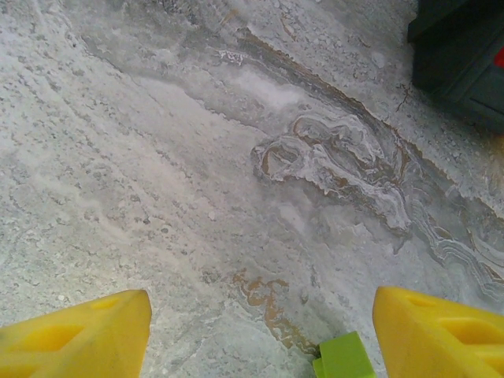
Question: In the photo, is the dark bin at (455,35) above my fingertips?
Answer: yes

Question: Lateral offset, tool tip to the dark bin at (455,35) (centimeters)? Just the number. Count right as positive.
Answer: 10.9

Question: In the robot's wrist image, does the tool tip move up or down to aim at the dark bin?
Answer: up

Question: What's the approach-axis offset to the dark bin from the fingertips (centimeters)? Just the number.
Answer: 12.4

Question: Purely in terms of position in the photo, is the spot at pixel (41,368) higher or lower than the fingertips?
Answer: lower

